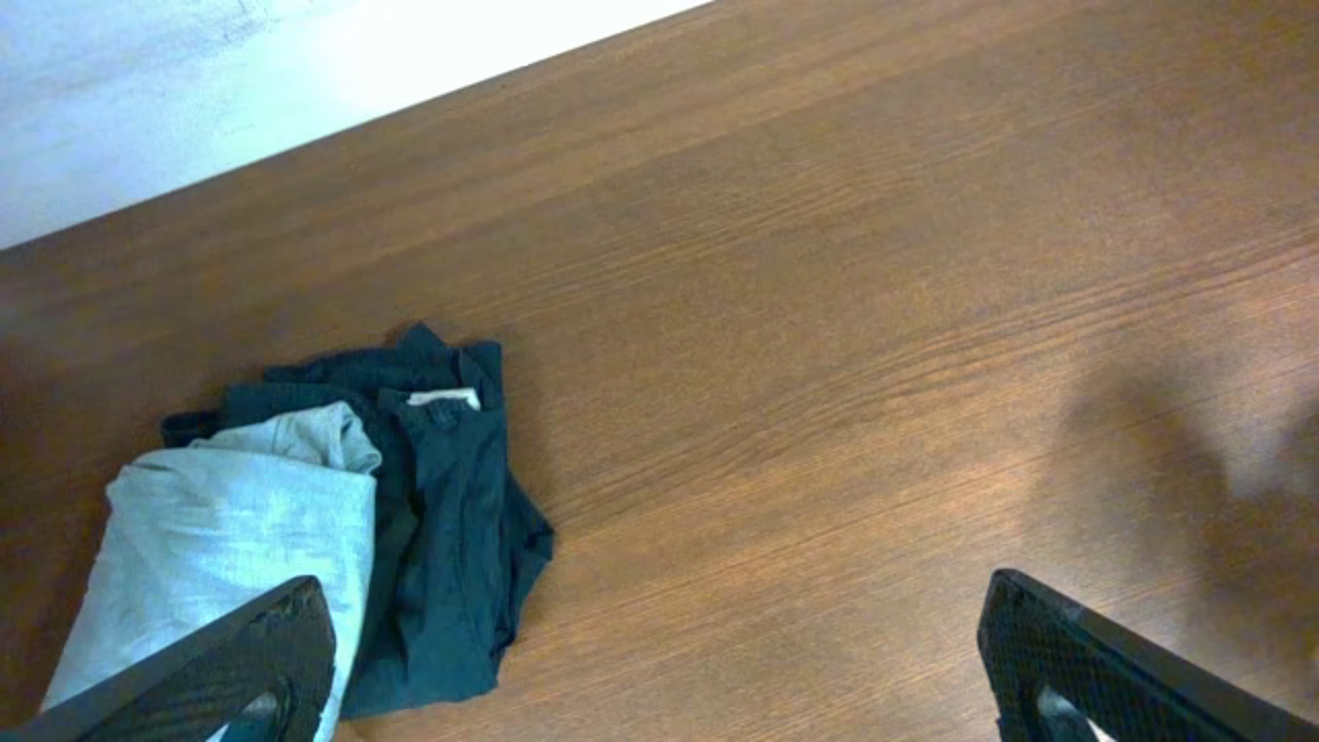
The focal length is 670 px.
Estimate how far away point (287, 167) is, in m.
0.61
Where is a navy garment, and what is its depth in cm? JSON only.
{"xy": [464, 534], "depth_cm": 42.3}
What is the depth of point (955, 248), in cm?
52.2
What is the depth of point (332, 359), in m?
0.52
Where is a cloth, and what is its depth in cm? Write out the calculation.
Position in the image: (240, 508)
Edges: (103, 543), (367, 576)
Size in the image = sqrt((367 - 103)**2 + (576 - 543)**2) = 266 px
Physical size ~ 16.7 cm
Distance = focal length * physical size / size in the image = 670 * 16.7 / 266 = 42.1 cm
